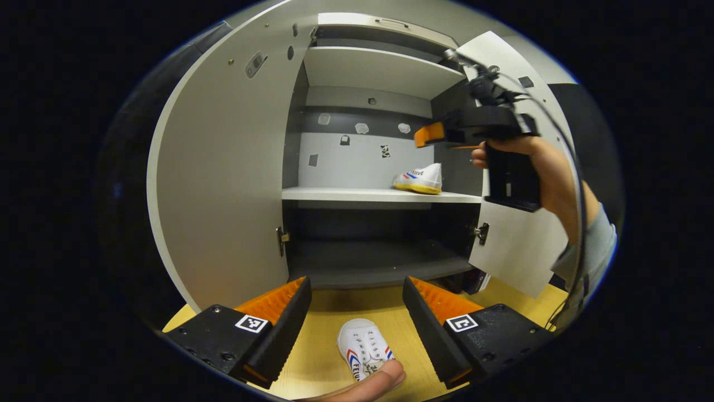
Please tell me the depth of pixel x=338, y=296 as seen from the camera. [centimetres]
Close to 43.6 centimetres.
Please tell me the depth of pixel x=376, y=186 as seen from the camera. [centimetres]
Close to 64.4 centimetres.
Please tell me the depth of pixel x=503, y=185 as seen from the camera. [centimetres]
Close to 16.9 centimetres.
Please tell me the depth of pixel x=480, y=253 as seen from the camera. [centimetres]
Close to 36.0 centimetres.
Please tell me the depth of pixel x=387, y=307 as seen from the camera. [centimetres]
Close to 38.7 centimetres.
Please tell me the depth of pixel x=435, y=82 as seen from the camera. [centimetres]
Close to 44.6 centimetres.
